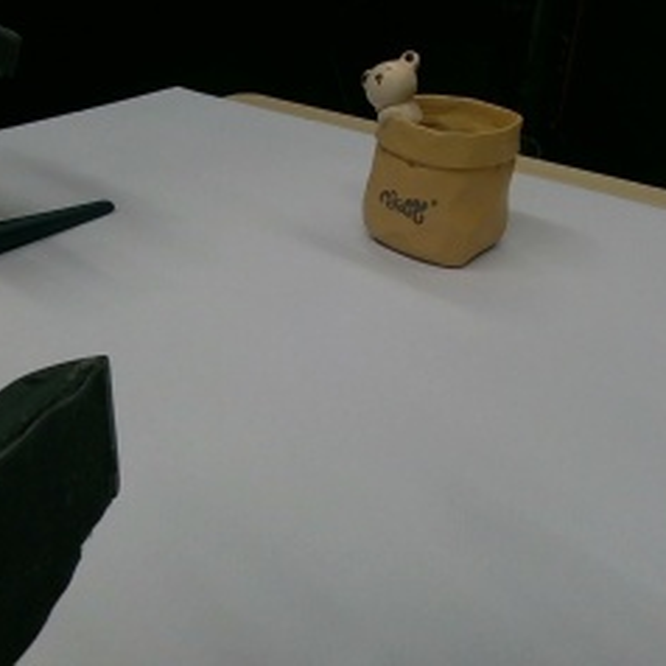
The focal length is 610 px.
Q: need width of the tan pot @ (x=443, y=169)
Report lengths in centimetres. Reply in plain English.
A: Something like 7.6 centimetres.
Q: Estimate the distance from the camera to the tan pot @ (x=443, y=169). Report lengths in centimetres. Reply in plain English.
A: Approximately 31.5 centimetres.
